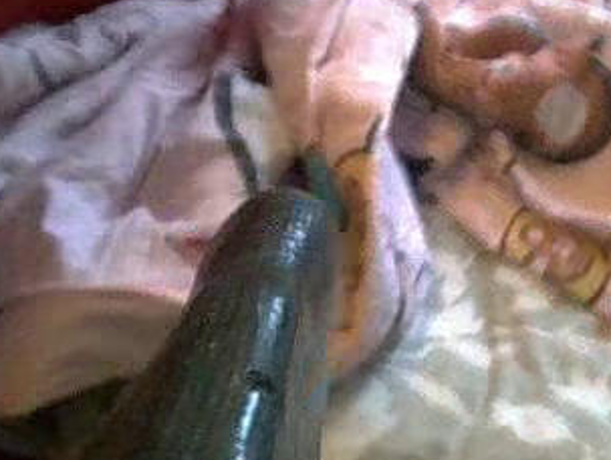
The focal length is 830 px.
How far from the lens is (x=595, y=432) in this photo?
0.40m

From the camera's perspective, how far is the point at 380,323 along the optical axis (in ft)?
1.32

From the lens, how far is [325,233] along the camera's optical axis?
9.9cm

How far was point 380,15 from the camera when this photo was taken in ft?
1.68

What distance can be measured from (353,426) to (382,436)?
0.049ft

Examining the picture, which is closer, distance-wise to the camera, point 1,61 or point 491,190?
point 1,61

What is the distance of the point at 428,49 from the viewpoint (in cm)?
52.9

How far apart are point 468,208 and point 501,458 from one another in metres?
0.18

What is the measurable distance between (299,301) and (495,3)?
0.62 metres

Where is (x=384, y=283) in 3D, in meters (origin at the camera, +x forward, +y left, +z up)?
(0.400, -0.039, -0.027)

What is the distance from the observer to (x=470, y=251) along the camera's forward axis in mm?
505

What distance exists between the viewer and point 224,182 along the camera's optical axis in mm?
440

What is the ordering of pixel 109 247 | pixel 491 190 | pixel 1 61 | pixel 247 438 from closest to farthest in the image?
pixel 247 438 < pixel 109 247 < pixel 1 61 < pixel 491 190

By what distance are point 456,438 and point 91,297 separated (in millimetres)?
187

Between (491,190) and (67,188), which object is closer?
(67,188)

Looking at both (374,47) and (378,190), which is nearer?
(378,190)

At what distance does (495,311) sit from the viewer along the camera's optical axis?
1.529 ft

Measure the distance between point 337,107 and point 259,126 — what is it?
0.05 m

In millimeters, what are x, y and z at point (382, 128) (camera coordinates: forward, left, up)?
(416, -40, 52)

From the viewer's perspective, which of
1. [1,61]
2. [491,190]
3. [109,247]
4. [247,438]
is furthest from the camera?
[491,190]

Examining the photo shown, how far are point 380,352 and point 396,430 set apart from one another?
0.04 metres

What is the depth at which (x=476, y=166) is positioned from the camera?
0.54 meters

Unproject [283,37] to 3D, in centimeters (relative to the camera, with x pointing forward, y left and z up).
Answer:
(50.3, 1.3, 11.8)
